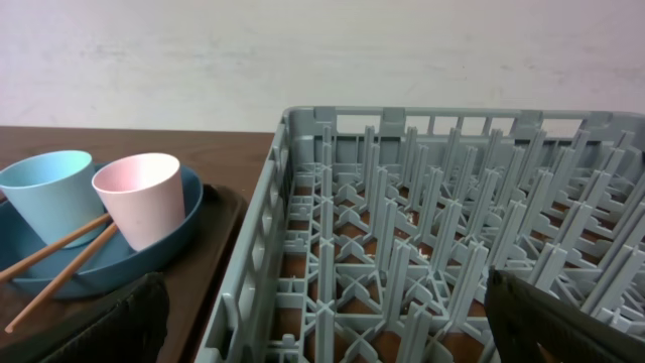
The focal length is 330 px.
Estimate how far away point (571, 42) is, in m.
0.508
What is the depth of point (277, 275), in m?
0.295
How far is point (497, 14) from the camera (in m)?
0.495
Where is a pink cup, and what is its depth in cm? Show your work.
Position in the image: (151, 203)
Edges: (111, 215), (180, 175)
Size in the image = √((180 − 111)² + (215 − 175)²) = 80 px
Real size ≈ 6.9 cm
Depth = focal length × real size ÷ size in the image = 330 × 6.9 ÷ 80 = 28.5 cm
